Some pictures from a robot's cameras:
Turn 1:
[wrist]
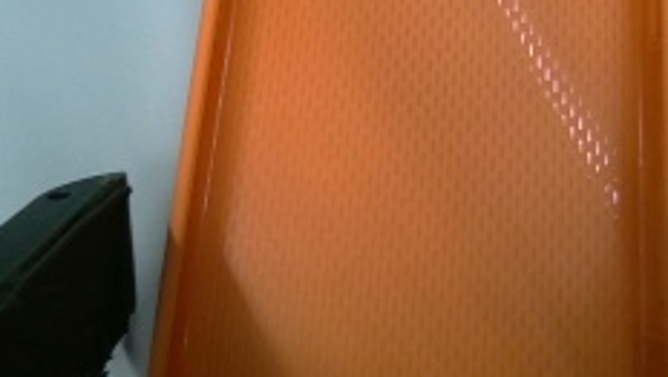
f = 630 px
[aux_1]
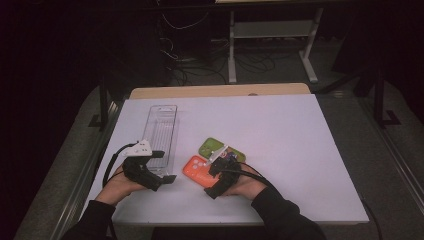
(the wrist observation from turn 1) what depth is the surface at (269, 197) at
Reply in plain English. Measured from the camera, the surface at (269, 197) is 0.090 m away.
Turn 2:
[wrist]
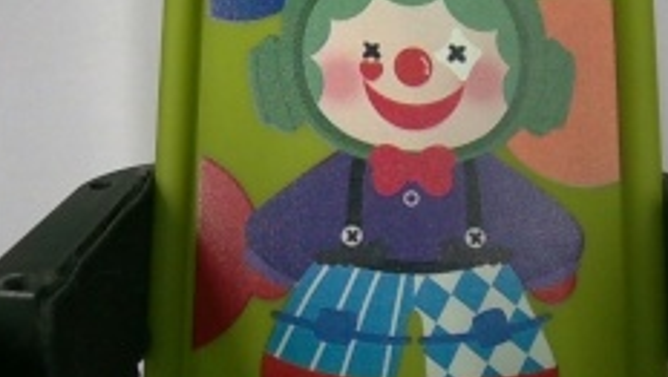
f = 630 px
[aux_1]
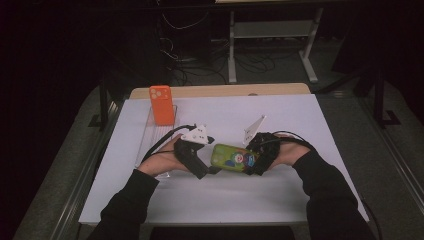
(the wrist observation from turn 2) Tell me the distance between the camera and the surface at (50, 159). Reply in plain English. Measured from the camera, the surface at (50, 159) is 0.170 m away.
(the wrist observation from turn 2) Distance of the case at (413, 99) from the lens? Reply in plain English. The case at (413, 99) has a depth from the camera of 0.085 m.
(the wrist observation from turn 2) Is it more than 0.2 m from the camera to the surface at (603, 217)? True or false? False
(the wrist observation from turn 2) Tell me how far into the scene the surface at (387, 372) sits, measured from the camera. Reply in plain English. From where the picture was taken, the surface at (387, 372) is about 0.082 m away.
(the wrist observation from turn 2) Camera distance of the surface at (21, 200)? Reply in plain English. The surface at (21, 200) is at a depth of 0.168 m.
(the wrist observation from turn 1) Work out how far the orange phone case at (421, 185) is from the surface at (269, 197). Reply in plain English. The direct distance between the orange phone case at (421, 185) and the surface at (269, 197) works out to 0.022 m.
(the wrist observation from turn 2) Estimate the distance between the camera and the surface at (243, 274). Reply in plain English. The scene depth at the surface at (243, 274) is 0.084 m.
